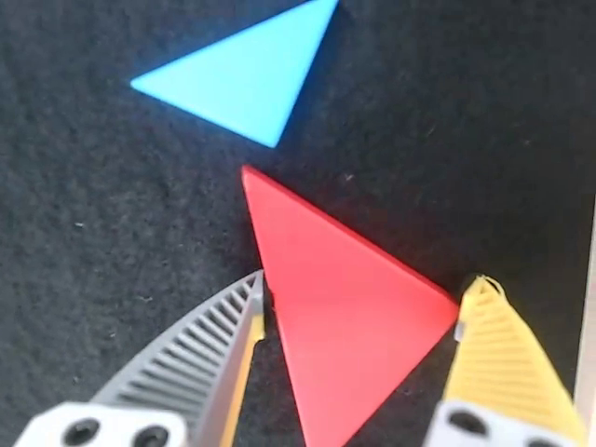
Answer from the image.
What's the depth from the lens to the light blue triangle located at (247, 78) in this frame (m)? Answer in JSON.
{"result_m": 0.087}
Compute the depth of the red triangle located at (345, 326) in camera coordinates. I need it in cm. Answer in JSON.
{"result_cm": 11.1}
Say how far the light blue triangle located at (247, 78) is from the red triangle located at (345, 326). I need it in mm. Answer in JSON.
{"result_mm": 66}
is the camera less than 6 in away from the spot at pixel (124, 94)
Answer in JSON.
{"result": true}
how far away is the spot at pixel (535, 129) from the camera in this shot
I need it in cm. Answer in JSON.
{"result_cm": 9.7}
